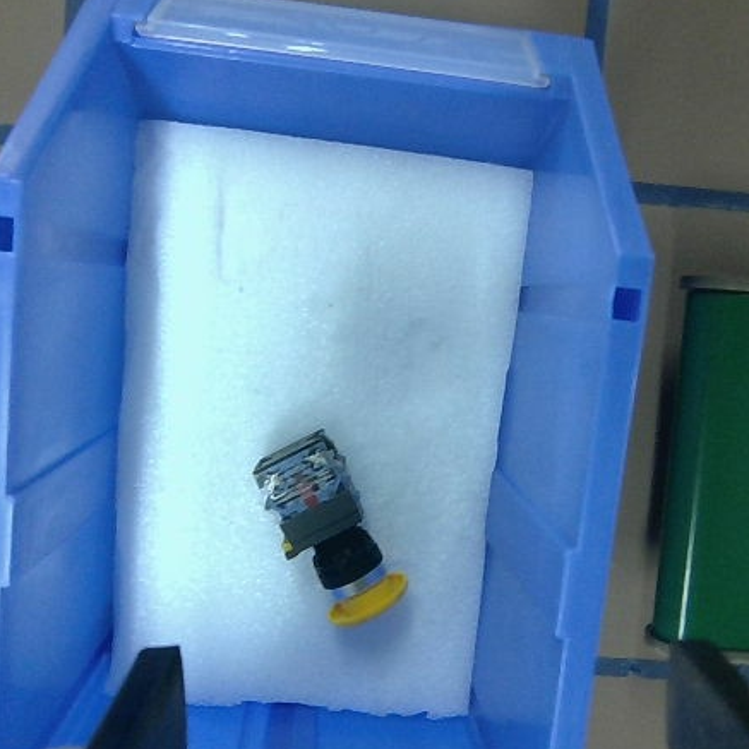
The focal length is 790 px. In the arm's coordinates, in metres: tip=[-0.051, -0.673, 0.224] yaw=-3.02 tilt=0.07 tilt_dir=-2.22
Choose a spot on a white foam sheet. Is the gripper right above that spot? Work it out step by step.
White foam sheet: pixel (328, 285)
Spot straight below the gripper: (367, 479)
Gap right in the picture ≈ -0.016 m
Gap up in the picture ≈ 0.087 m
Picture right, in the arm's axes = (cos(yaw), sin(yaw)) = (cos(-3.02), sin(-3.02)) = (-0.993, -0.121)
Picture up, in the arm's axes = (-sin(yaw), cos(yaw)) = (0.121, -0.993)
Move = gap right × picture right + gap up × picture up = -0.016 × (-0.993, -0.121) + 0.087 × (0.121, -0.993) = (0.026, -0.084) m
New position = tip + move = (-0.051, -0.673) + (0.026, -0.084) = (-0.025, -0.757) m
Distance to move = √(0.026² + (-0.084)²) = 0.088 m
Lined up (within 0.02 m)? 0.088 ≥ 0.02, so no
